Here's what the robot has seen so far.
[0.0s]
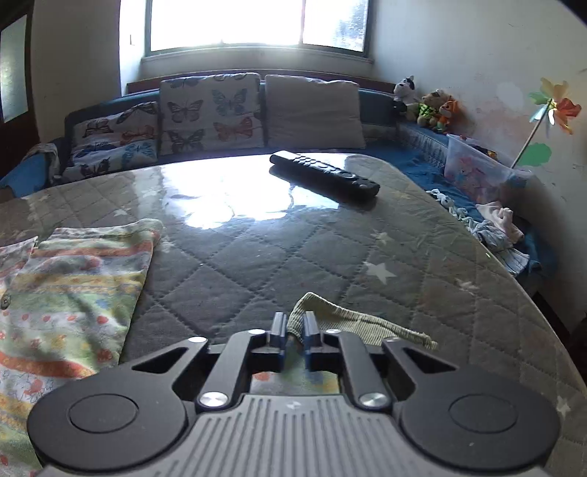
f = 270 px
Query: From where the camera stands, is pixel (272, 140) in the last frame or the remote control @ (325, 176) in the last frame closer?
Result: the remote control @ (325, 176) in the last frame
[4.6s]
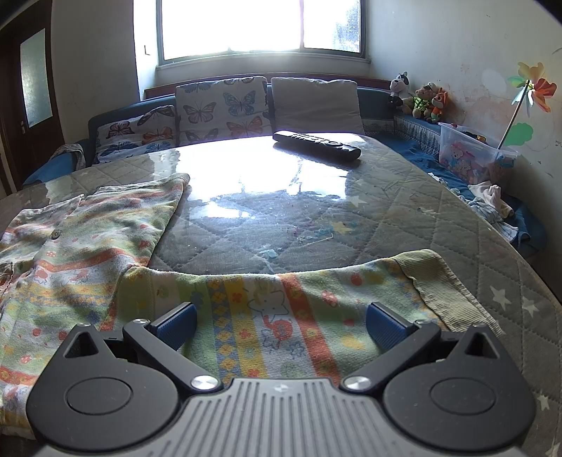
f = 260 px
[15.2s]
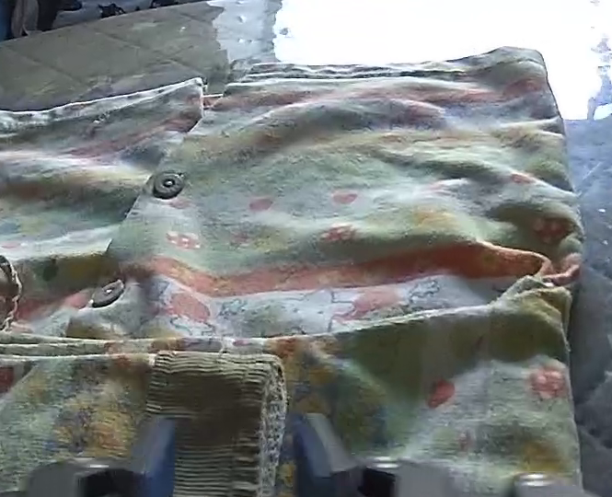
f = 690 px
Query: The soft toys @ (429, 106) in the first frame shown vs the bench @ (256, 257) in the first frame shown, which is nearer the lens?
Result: the bench
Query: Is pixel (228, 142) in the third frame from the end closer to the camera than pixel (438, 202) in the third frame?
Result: no
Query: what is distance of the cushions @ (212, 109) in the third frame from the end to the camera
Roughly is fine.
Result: 4 feet
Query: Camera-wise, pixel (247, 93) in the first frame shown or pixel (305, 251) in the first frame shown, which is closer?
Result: pixel (305, 251) in the first frame shown
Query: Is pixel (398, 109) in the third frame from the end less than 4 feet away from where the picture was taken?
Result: no
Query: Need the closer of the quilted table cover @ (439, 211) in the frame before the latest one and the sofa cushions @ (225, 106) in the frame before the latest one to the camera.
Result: the quilted table cover
